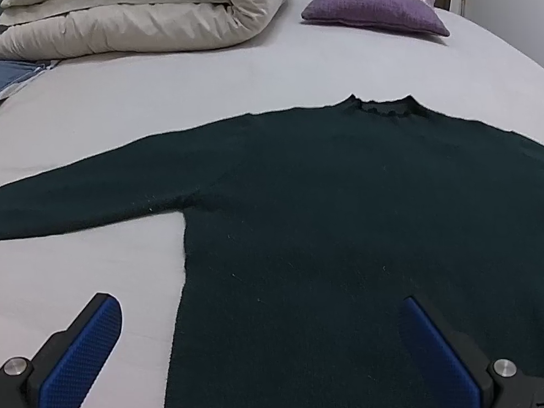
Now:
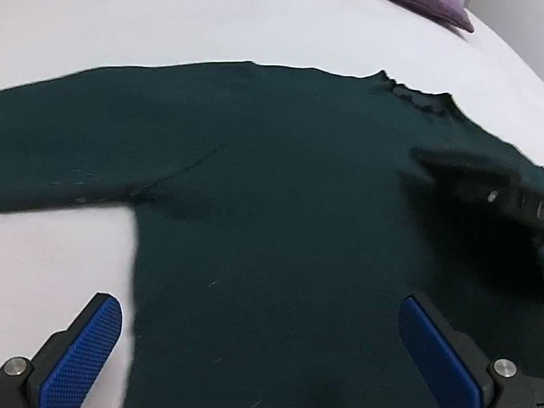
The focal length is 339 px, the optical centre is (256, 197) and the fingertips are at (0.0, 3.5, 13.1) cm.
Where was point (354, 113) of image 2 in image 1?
[332, 133]
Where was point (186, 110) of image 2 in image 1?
[207, 152]
